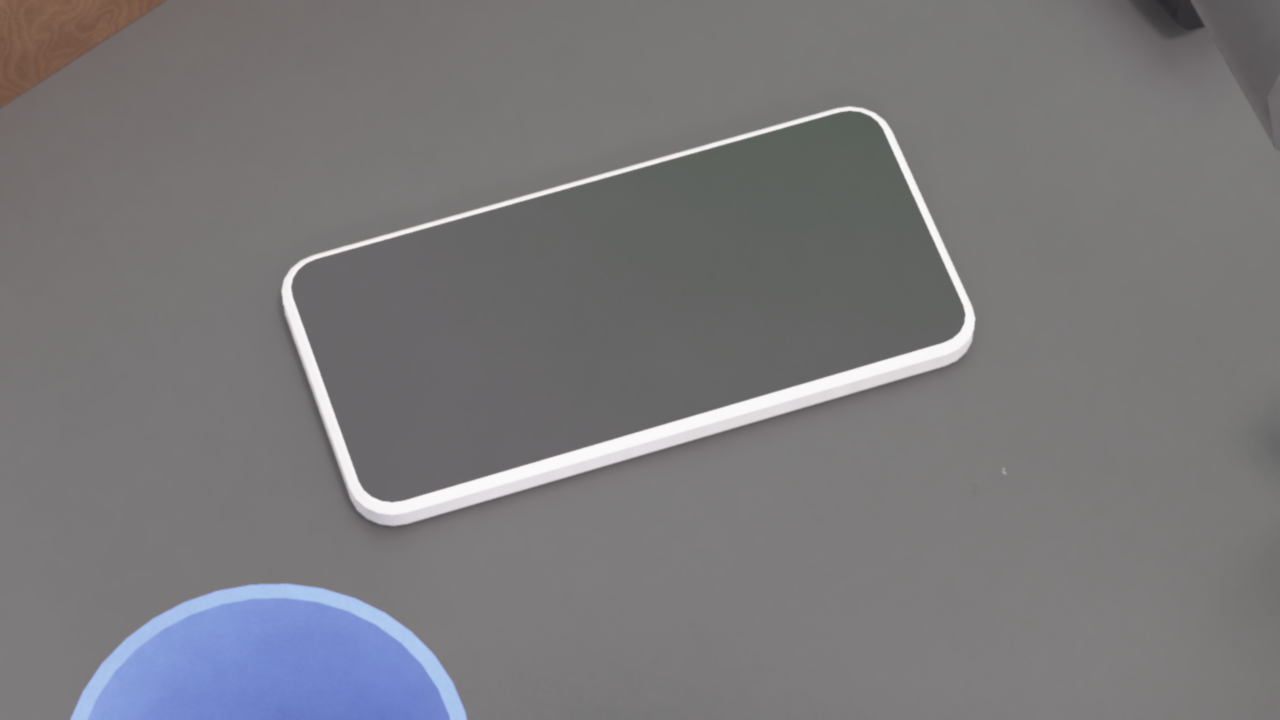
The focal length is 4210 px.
1. Less than 700mm between the lens and the phone at (624, 314)?
[A] No
[B] Yes
A
2. please estimate depth for the surface at (53, 10)
[A] 1079mm
[B] 1964mm
A
3. the depth at the surface at (558, 364)?
[A] 2052mm
[B] 431mm
[C] 940mm
[D] 4476mm
C
4. Given the surface at (700, 289) and the surface at (370, 633), return the one closer to the camera.
[A] the surface at (370, 633)
[B] the surface at (700, 289)
A
5. Which is farther out, the surface at (502, 413) or the surface at (310, 603)?
[A] the surface at (502, 413)
[B] the surface at (310, 603)
A
